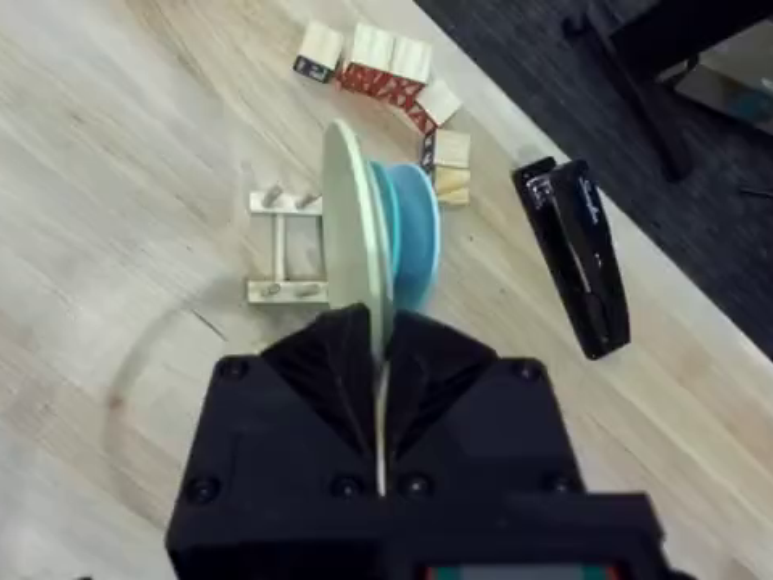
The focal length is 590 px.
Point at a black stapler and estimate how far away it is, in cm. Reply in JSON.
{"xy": [578, 256], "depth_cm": 49.5}
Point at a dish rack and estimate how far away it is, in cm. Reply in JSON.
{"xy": [287, 250], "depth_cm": 46.2}
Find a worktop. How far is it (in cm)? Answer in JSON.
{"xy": [44, 192], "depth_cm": 41.6}
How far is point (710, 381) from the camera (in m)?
0.572
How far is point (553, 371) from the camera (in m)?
0.524
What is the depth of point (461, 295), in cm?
50.3
